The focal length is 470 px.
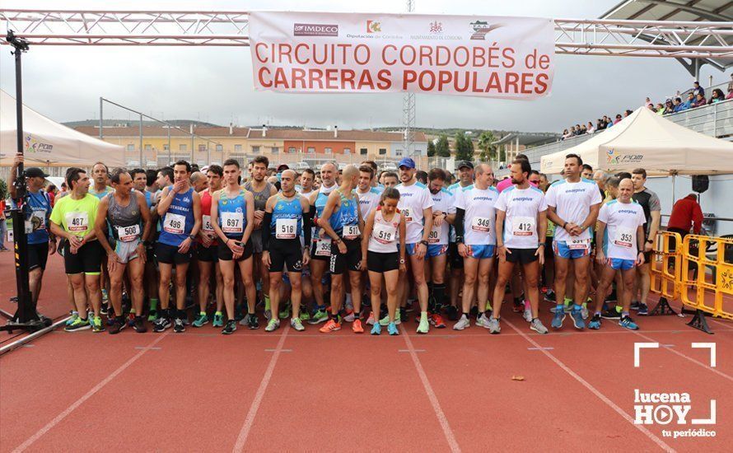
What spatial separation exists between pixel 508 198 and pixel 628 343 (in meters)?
2.09

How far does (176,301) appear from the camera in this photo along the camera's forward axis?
19.5 feet

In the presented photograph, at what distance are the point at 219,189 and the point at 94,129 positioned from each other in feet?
166

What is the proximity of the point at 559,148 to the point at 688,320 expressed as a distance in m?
20.4

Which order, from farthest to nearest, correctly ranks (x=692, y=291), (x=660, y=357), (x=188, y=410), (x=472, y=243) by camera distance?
(x=692, y=291) → (x=472, y=243) → (x=660, y=357) → (x=188, y=410)

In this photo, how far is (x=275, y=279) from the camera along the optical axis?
18.3ft

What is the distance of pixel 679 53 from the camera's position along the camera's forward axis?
269 inches

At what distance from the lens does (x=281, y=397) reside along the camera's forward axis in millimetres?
3842

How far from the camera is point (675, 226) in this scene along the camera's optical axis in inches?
304

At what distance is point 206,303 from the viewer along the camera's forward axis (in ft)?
19.5

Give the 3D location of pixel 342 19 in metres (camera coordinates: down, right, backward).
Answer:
(-2.75, -0.32, -6.29)

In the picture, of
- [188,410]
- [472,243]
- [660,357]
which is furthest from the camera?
[472,243]

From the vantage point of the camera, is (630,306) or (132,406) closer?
(132,406)

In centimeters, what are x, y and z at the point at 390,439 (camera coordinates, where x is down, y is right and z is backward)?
(145, 16, -322)

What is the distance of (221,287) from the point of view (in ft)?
19.1

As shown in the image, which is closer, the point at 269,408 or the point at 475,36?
the point at 269,408

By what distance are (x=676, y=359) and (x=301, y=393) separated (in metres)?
3.76

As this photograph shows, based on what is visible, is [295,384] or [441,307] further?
[441,307]

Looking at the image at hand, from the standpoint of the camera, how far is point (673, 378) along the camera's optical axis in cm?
429

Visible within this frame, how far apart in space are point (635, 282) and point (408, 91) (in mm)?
4469

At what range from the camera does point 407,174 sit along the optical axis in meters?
5.75

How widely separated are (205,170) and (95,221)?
5.94ft

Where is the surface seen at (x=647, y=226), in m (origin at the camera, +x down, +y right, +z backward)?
(0.01, 4.05, -6.82)
